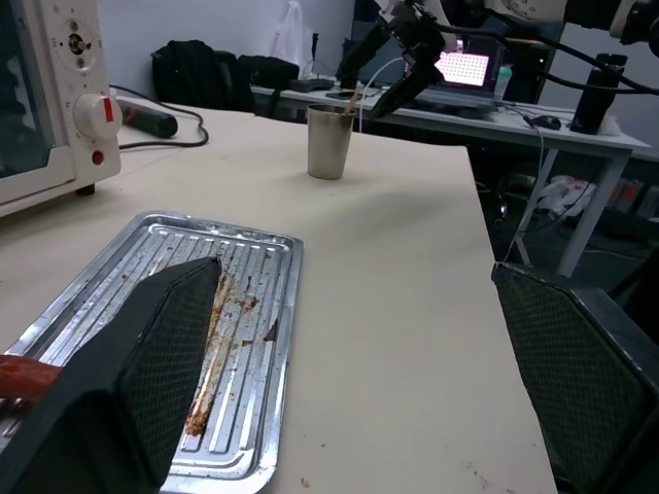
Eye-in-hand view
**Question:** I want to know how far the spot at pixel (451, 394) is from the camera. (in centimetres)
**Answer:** 21.8 centimetres, roughly.

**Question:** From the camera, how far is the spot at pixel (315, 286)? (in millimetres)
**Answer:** Approximately 297 millimetres.

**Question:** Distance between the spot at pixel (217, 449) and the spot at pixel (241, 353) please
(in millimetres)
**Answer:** Just about 59 millimetres.

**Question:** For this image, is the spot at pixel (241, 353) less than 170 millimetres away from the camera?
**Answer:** No

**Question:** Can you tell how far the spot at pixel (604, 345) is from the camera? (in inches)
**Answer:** Depth: 2.5 inches.

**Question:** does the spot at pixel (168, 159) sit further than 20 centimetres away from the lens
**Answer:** Yes

